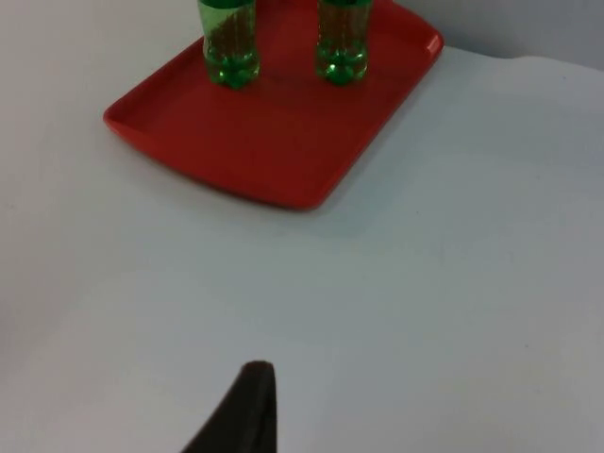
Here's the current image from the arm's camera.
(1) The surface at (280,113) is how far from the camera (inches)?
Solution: ~24.6 inches.
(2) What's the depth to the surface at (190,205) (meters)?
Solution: ~0.537 meters.
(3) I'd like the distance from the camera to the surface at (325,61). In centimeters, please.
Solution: ~64.9 centimeters.
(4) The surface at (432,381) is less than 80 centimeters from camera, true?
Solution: Yes.
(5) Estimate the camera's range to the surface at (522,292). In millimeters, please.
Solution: ~475 millimeters.
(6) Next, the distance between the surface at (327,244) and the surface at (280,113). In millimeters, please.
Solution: ~190 millimeters.
